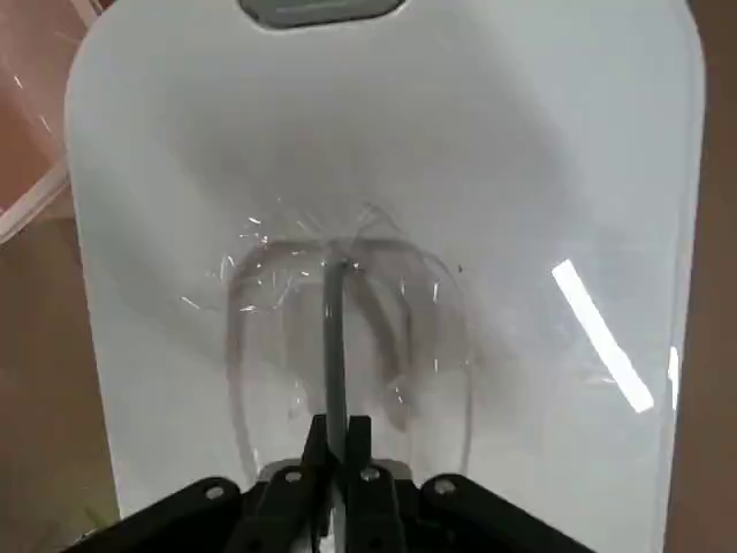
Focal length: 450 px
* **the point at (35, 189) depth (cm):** 34
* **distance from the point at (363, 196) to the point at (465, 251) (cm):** 4
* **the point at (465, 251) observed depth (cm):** 17
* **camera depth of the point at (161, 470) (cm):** 20
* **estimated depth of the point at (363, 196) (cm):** 17
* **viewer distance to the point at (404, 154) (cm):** 17
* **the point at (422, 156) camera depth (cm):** 16
